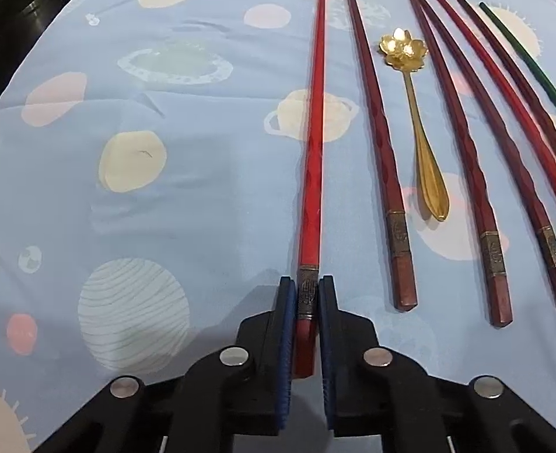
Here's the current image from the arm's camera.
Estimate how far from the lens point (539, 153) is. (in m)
0.151
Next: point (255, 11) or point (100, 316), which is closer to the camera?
point (100, 316)
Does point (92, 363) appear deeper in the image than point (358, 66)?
No
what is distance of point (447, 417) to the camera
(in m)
0.065
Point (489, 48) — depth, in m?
0.188
